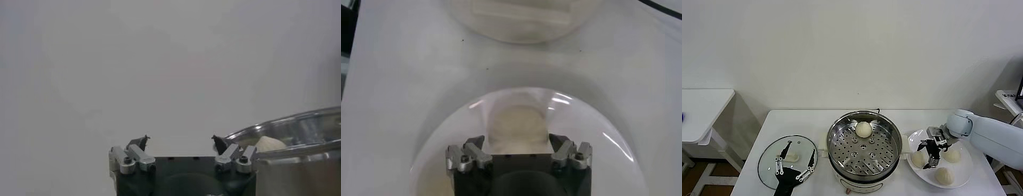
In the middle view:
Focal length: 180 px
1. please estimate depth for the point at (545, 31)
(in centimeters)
About 28 cm.
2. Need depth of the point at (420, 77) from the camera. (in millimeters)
About 262 mm.
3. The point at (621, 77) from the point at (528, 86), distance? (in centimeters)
About 15 cm.
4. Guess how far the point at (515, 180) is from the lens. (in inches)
About 5 in.
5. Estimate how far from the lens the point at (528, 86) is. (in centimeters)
About 27 cm.
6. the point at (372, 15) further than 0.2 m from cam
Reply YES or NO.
YES.
